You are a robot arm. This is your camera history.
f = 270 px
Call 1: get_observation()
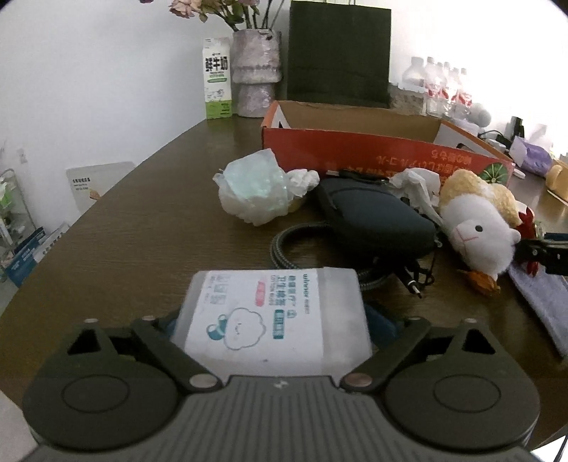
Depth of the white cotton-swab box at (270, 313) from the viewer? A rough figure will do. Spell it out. one hundred seven millimetres
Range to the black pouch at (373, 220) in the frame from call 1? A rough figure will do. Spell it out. one hundred fifty-four millimetres
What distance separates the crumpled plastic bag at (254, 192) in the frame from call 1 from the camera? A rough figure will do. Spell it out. one hundred ninety-nine millimetres
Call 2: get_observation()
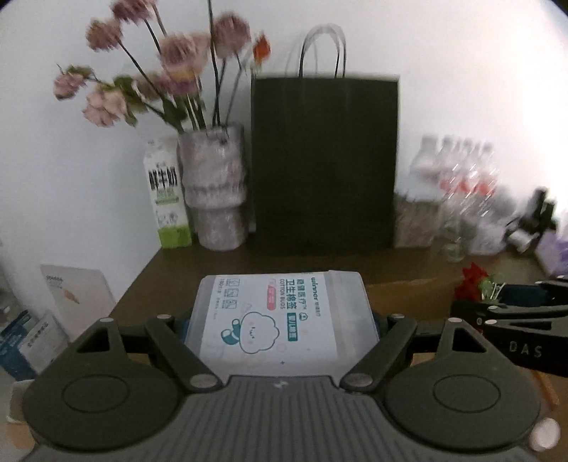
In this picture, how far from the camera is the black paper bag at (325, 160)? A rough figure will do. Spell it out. four hundred thirty-two millimetres
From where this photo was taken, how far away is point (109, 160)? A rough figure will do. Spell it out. five hundred sixty-five millimetres
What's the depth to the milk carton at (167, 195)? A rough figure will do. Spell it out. four hundred ninety-nine millimetres
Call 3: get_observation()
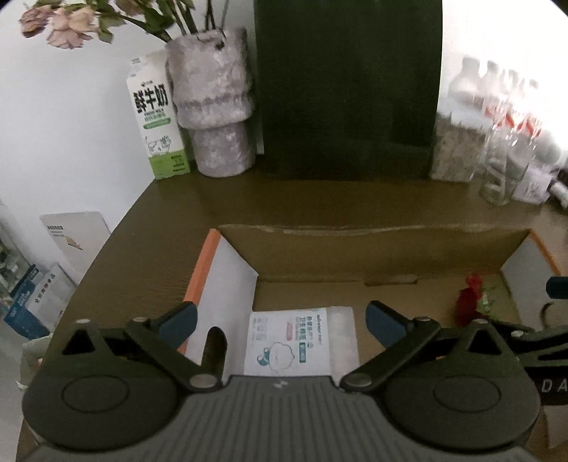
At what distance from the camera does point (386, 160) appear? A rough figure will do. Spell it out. three hundred sixty-six millimetres
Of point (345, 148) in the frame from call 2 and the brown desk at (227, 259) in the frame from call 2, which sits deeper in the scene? the brown desk at (227, 259) in the frame from call 2
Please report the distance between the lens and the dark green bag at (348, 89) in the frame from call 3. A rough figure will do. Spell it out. three hundred nine millimetres
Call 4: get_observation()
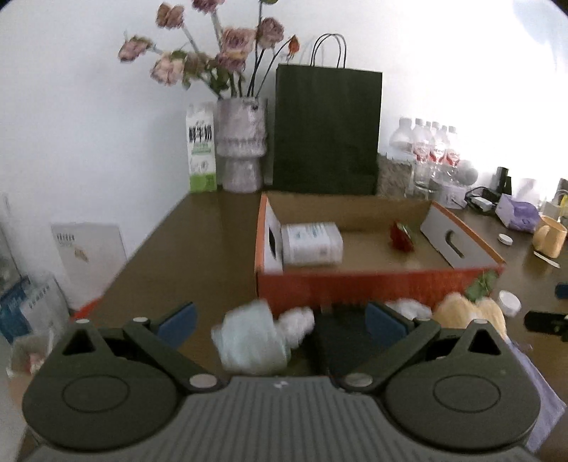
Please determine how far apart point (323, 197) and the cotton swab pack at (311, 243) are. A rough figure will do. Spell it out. one hundred twenty-two millimetres
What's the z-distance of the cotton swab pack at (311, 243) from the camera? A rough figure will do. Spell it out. three hundred sixty-two millimetres
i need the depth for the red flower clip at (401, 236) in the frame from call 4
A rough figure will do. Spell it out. four hundred nine millimetres
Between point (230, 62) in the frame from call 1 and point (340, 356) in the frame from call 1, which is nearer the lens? point (340, 356) in the frame from call 1
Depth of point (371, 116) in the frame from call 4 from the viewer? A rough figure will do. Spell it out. five hundred fifty-seven millimetres
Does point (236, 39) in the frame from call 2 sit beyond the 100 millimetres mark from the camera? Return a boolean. true
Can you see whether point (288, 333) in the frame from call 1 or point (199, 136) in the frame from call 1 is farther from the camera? point (199, 136) in the frame from call 1
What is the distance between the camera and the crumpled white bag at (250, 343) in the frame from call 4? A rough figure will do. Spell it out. one hundred ninety-nine millimetres
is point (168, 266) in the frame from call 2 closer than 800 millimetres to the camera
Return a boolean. true
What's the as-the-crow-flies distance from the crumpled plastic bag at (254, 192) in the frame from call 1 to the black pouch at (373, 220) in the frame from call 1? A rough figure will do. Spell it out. ninety-two millimetres
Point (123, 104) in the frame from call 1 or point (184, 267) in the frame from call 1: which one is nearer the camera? point (184, 267) in the frame from call 1
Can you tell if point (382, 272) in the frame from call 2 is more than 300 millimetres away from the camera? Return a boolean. true
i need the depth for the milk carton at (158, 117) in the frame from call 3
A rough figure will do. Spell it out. three hundred seventy-nine millimetres
